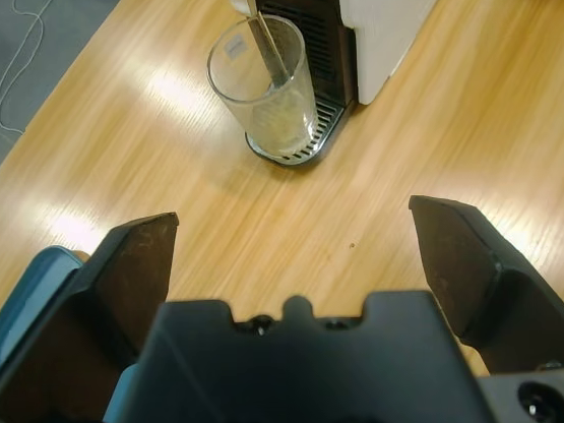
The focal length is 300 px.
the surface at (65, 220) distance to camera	14.5 inches.
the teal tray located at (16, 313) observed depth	13.4 inches.
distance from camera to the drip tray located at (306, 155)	11.2 inches.
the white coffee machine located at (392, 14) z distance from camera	9.7 inches.
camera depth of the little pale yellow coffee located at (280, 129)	10.1 inches.
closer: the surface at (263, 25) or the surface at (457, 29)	The surface at (263, 25).
